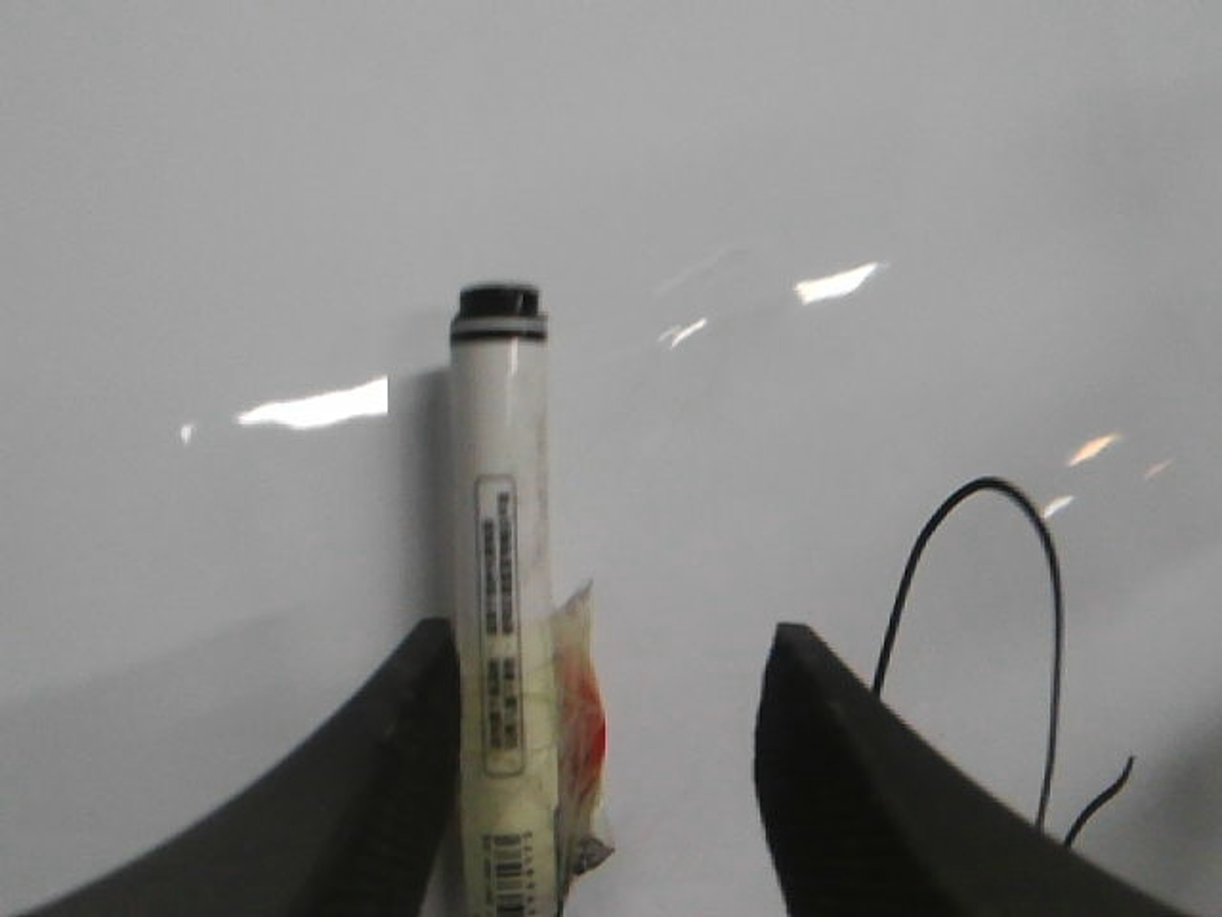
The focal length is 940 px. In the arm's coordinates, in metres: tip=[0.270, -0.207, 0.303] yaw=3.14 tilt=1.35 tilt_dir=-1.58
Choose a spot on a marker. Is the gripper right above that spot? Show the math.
Marker: pixel (501, 537)
Going straight down, the gripper lands at: (583, 890)
Error right in the picture ~ -0.016 m
Error up in the picture ~ 0.024 m
Picture right, in the arm's axes = (cos(yaw), sin(yaw)) = (cos(3.14), sin(3.14)) = (-1.000, 0.002)
Picture up, in the arm's axes = (-sin(yaw), cos(yaw)) = (-0.002, -1.000)
Move = error right * picture right + error up * picture up = -0.016 * (-1.000, 0.002) + 0.024 * (-0.002, -1.000) = (0.016, -0.024) m
Target = tip + move = (0.270, -0.207) + (0.016, -0.024) = (0.286, -0.231) m
Distance to move = sqrt(0.016**2 + (-0.024)**2) = 0.029 m
Lined up (within 0.02 m)? 0.029 >= 0.02, so no
